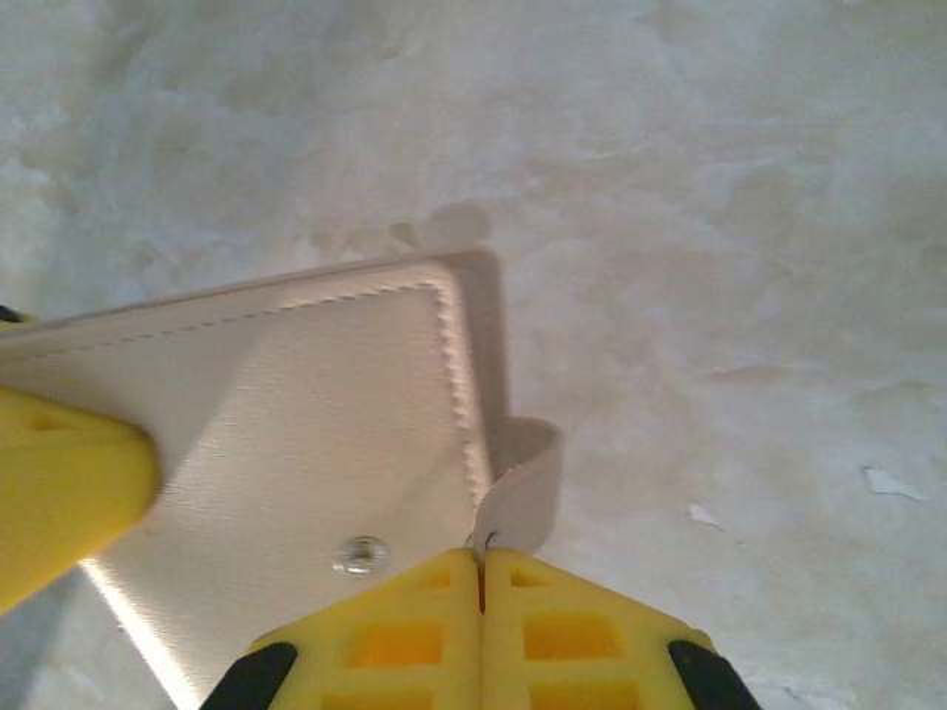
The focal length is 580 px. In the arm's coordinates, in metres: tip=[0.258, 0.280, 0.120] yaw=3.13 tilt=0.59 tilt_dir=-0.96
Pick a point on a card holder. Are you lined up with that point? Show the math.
Card holder: at (296, 429)
Where the gripper would land: (593, 470)
Offset right in the image: about -0.027 m
Offset up in the image: about 0.024 m
Image right, in the arm's axes = (cos(yaw), sin(yaw)) = (cos(3.13), sin(3.13)) = (-1.000, 0.012)
Image up, in the arm's axes = (-sin(yaw), cos(yaw)) = (-0.012, -1.000)
Move = offset right * image right + offset up * image up = -0.027 * (-1.000, 0.012) + 0.024 * (-0.012, -1.000) = (0.027, -0.024) m
Goal = tip + move = (0.258, 0.280) + (0.027, -0.024) = (0.285, 0.256) m
Distance to move = sqrt(0.027^2 + (-0.024)^2) = 0.036 m
Lined up (within 0.02 m)? 0.036 >= 0.02, so no
